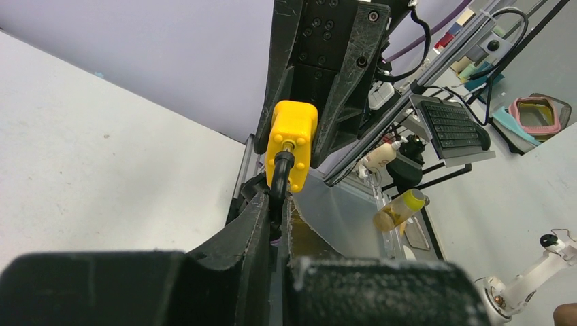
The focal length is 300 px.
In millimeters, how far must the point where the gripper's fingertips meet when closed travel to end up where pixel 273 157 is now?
28

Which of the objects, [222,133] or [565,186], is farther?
[565,186]

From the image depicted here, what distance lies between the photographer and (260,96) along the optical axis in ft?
2.739

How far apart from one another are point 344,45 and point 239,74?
24.42 inches

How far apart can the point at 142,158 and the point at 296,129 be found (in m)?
0.611

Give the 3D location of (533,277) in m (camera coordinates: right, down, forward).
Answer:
(0.666, 0.299, 0.786)

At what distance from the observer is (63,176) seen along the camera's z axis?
1.826 feet

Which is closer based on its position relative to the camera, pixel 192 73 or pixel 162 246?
pixel 162 246

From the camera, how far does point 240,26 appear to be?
0.714 m

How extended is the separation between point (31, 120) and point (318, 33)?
0.660 metres

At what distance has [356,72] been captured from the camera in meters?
0.198

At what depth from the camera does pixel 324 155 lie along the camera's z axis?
0.191 metres

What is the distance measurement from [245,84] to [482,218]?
2270mm

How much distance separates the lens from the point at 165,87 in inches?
32.67

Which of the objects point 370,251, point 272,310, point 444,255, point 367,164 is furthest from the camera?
point 444,255

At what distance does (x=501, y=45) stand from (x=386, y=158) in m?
0.628

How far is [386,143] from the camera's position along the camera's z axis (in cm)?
119.3

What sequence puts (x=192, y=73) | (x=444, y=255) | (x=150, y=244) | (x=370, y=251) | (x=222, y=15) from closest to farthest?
(x=150, y=244) < (x=222, y=15) < (x=192, y=73) < (x=370, y=251) < (x=444, y=255)

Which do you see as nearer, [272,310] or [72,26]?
[272,310]

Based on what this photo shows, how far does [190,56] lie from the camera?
0.768 metres

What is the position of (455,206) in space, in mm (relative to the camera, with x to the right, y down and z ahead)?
(1441, 344, 2500)

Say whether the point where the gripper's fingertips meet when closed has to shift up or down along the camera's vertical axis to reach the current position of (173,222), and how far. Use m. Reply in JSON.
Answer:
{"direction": "down", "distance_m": 0.099}

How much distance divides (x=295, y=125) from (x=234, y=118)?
29.66 inches

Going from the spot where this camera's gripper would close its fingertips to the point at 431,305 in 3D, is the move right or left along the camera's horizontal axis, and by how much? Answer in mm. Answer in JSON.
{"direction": "right", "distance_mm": 20}

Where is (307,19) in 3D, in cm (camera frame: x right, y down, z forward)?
(1.5, -11.1, 22.0)

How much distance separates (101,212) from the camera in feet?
1.805

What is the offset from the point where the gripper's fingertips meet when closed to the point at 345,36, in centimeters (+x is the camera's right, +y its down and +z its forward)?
(4.9, -11.3, 6.7)
